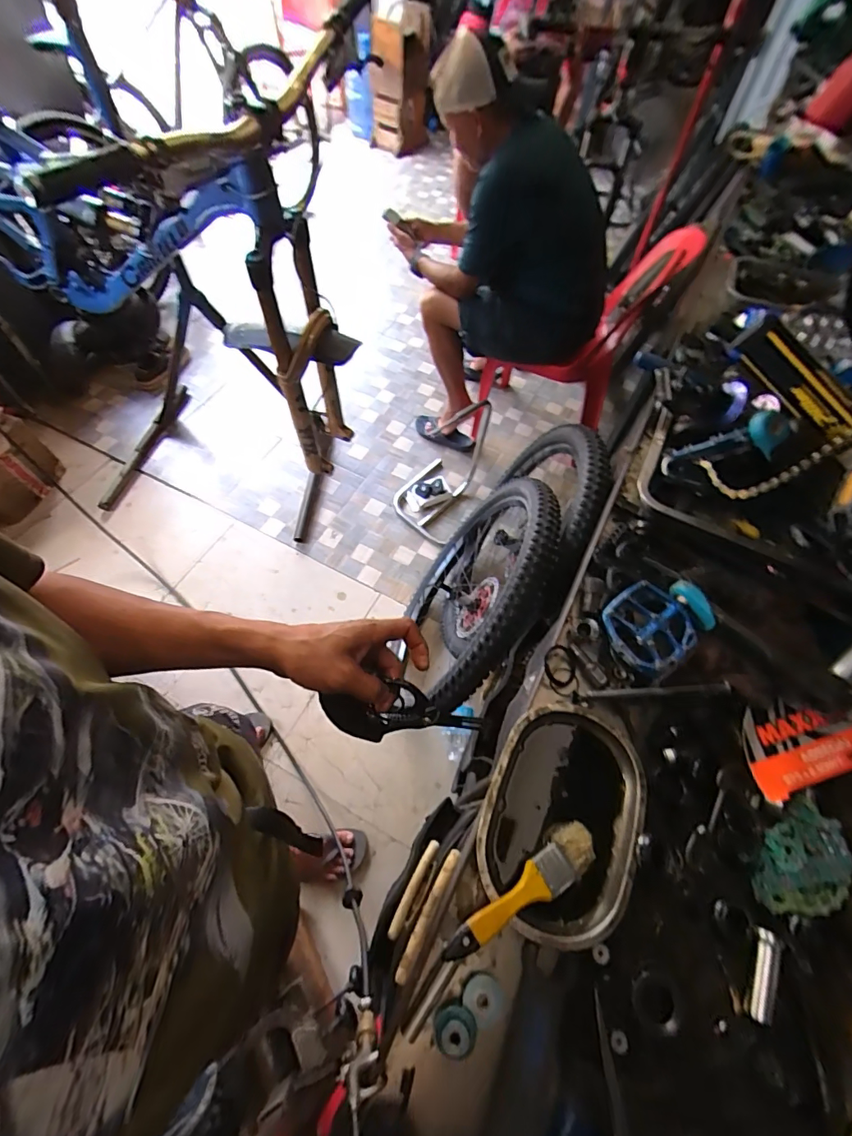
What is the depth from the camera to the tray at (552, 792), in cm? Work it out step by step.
Edge pixels: (562, 707), (562, 951)
True size parallel to the image plane ≈ 25.6 cm
Size in pixels = 951 - 707 = 244 px
Focal length ≈ 470 px
Depth = focal length · true size / size in pixels = 470 · 25.6 / 244 = 49.3 cm
